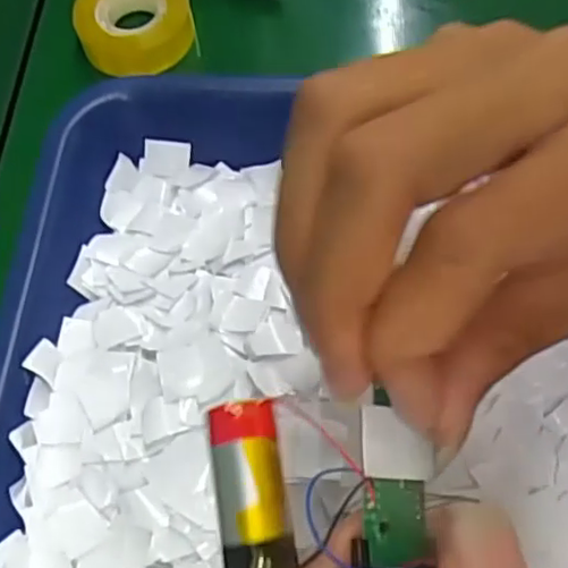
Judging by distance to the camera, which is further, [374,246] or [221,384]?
[221,384]

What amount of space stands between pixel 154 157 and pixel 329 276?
20.3 cm

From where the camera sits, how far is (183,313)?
274 millimetres

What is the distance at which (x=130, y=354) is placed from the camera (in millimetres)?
264

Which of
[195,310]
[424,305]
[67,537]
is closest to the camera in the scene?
[424,305]

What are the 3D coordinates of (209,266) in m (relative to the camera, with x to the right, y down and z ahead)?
(-0.030, -0.007, 0.287)

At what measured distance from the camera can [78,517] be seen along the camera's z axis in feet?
0.787

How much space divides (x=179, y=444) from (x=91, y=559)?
1.84 inches

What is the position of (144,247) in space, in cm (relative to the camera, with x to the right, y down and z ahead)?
(-5.8, -1.5, 29.5)

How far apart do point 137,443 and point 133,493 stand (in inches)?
0.67

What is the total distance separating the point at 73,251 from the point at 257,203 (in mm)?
79

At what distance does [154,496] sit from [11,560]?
0.166 feet

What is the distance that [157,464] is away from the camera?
0.796 ft

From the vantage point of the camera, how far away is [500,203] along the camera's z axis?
0.128m

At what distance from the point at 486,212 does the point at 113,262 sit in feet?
0.637

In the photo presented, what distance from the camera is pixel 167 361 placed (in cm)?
25.9

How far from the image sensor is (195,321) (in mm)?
272

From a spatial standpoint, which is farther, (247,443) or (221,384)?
(221,384)

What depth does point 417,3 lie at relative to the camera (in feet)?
1.212

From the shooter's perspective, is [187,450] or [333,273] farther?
[187,450]

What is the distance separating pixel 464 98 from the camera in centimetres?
13.7

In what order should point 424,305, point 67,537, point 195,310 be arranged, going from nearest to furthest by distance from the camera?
point 424,305, point 67,537, point 195,310

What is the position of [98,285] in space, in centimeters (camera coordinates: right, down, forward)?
(-7.5, 0.0, 28.8)
